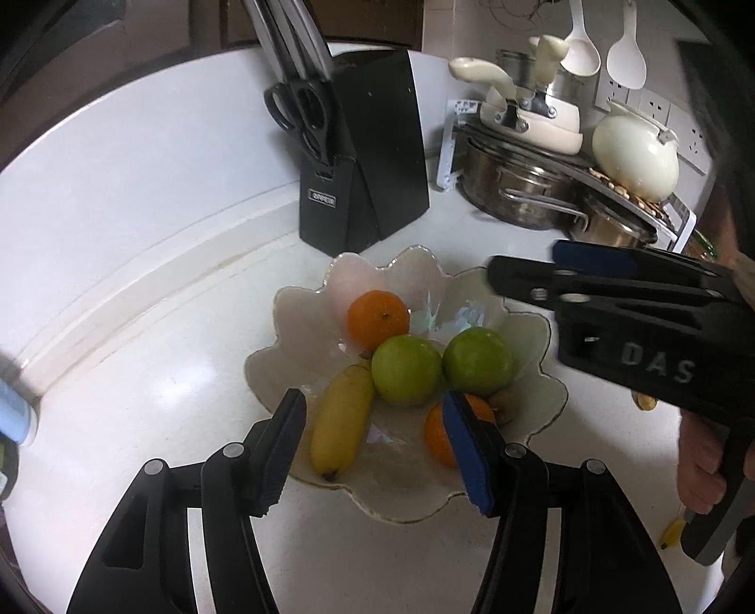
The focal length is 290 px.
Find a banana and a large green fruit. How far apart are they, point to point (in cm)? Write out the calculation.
Banana: at (342, 423), depth ≈ 15.6 cm
Large green fruit: at (407, 370), depth ≈ 17.7 cm
Offset across the image ≈ 4.7 cm
Depth offset = 17.7 − 15.6 = 2.1 cm
Straight-line distance = √(offset across the image² + depth offset²) = √(4.7² + 2.1²) = 5.1 cm
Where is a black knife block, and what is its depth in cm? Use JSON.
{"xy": [355, 201], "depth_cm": 27.0}
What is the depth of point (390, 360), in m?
0.180
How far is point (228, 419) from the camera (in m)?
0.194
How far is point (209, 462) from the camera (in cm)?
6.7
